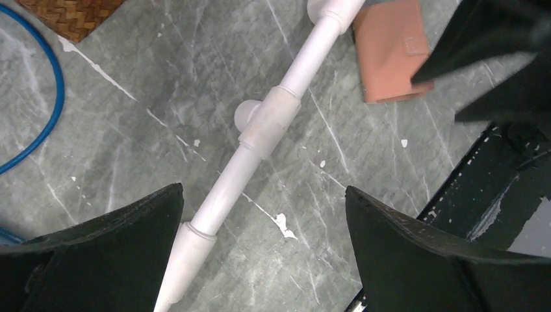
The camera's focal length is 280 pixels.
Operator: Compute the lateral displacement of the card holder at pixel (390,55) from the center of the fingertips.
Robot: right by 13.1 centimetres
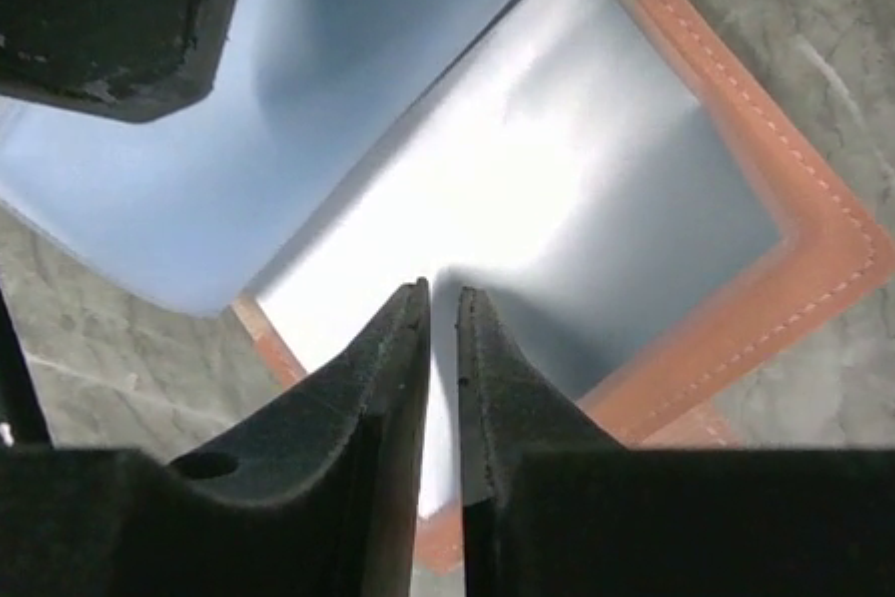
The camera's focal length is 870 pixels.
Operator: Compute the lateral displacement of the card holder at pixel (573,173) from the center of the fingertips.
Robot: right by 2.3 centimetres
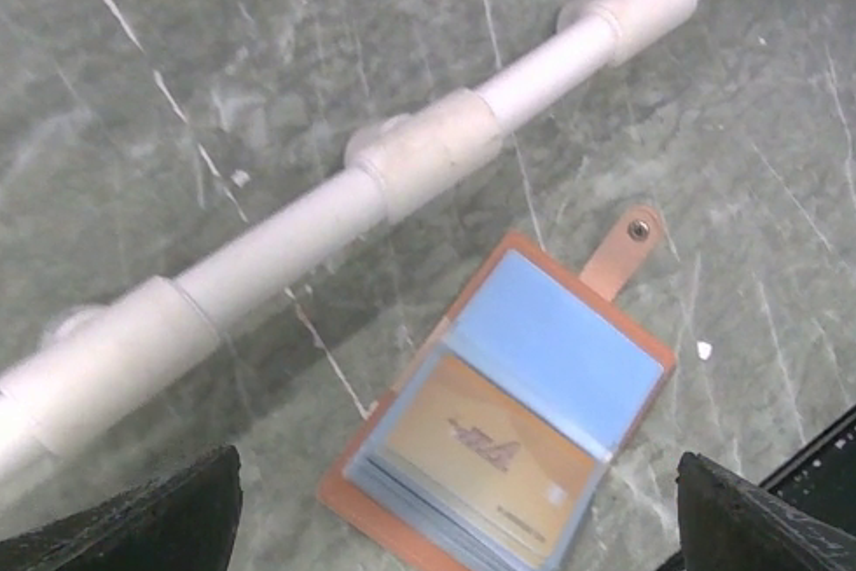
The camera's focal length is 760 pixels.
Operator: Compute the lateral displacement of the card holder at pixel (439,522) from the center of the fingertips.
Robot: left by 1.4 centimetres
